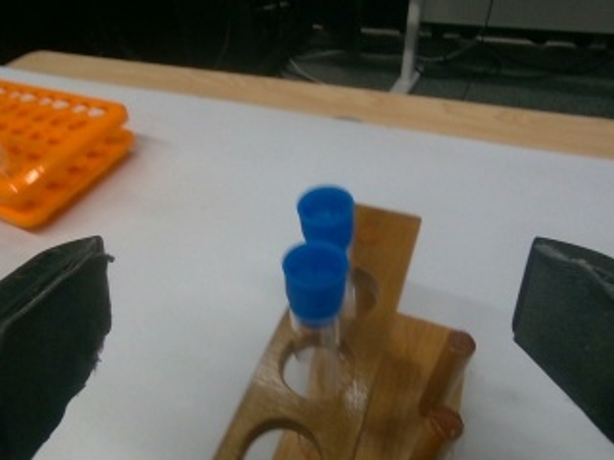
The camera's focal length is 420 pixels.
Input: If the orange rack at pixel (66, 138) were slid sideways to the nearer side edge of the photo, which edge would it reach, left or right? Return JSON.
Output: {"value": "left"}
Input: Which border of the frame, right or left, lies nearest the orange rack at pixel (66, 138)? Return JSON.
Output: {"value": "left"}
